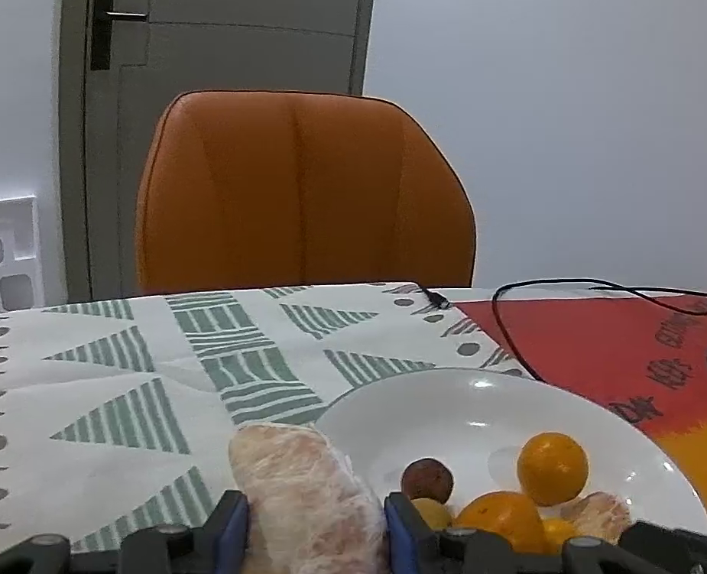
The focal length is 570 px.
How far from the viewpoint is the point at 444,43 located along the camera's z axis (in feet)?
4.271

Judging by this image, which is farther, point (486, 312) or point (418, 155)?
point (418, 155)

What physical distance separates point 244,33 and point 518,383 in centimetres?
144.6

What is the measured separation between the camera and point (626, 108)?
85.2cm

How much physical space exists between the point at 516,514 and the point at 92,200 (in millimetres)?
1518

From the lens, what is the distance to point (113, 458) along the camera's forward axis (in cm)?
26.3

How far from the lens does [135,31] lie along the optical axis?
4.412 ft

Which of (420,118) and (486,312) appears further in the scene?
(420,118)

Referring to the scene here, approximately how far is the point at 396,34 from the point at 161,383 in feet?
4.633

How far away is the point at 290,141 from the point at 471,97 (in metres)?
0.652

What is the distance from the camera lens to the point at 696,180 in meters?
0.743

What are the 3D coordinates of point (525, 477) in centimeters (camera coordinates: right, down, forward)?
(8.8, 9.3, 26.5)

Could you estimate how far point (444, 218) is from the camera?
2.582ft

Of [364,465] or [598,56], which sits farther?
[598,56]

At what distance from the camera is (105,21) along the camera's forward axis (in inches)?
51.06

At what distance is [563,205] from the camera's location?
1.017 m

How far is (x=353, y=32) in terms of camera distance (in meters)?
1.607

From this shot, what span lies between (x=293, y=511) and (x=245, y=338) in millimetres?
283

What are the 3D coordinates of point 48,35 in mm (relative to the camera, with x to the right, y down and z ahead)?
(-780, -698, 1244)

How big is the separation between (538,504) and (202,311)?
0.937 ft

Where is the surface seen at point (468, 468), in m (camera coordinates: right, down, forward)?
(0.062, 0.095, 0.287)

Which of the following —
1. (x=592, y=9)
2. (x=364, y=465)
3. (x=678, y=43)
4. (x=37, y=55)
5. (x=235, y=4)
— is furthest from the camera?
(x=235, y=4)

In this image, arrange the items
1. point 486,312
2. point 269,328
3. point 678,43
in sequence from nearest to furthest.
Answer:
point 269,328, point 486,312, point 678,43
